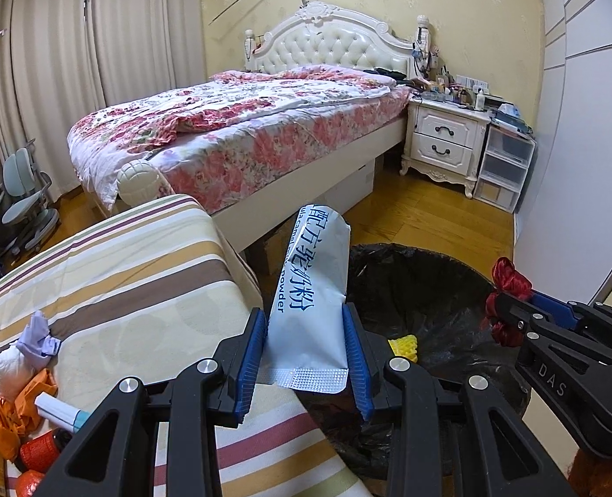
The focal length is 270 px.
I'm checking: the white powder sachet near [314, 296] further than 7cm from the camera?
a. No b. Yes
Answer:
b. Yes
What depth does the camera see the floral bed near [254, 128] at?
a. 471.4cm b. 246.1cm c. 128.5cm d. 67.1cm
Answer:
d. 67.1cm
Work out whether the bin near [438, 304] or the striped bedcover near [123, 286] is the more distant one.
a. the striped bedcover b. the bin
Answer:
b. the bin
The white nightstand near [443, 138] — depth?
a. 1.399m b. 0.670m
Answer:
a. 1.399m
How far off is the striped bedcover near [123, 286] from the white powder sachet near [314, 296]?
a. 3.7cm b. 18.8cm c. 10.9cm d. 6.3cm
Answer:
b. 18.8cm
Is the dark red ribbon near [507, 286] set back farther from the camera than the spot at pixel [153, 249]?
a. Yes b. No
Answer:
b. No
